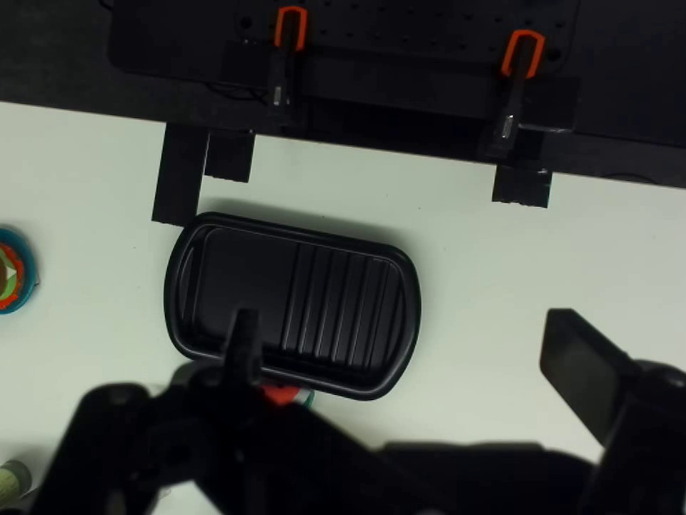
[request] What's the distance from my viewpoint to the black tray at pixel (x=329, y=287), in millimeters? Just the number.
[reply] 534
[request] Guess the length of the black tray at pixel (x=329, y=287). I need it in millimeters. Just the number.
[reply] 257
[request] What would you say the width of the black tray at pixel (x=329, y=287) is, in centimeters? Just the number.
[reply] 15.3
